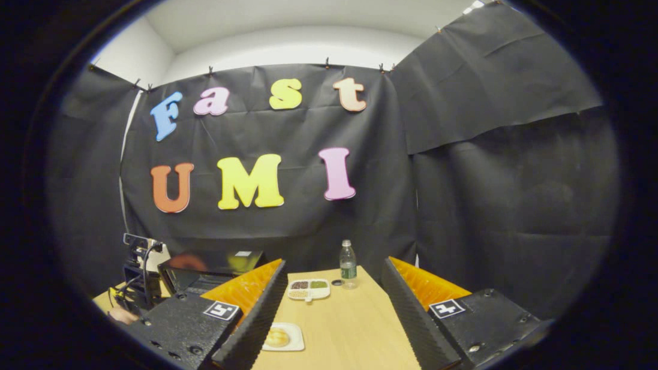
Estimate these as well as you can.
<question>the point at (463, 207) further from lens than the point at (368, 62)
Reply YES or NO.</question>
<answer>NO</answer>
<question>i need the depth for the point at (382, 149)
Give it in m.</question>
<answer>I'd say 1.073 m.</answer>
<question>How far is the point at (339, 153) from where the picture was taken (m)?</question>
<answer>Looks like 1.039 m.</answer>
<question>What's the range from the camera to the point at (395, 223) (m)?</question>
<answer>Close to 0.992 m.</answer>
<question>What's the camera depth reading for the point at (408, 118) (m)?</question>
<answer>I'd say 1.023 m.</answer>
